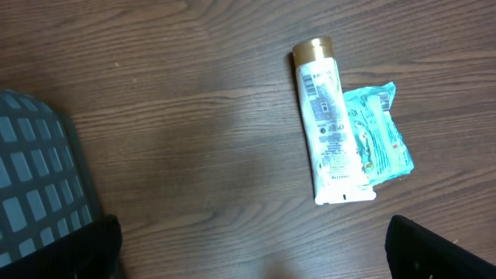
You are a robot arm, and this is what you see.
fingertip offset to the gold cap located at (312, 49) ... 0.074 meters to the right, then 0.038 meters up, then 0.240 meters forward.
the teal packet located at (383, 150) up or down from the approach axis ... Down.
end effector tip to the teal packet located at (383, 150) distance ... 0.282 meters.
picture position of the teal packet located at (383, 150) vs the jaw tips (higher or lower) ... Higher.
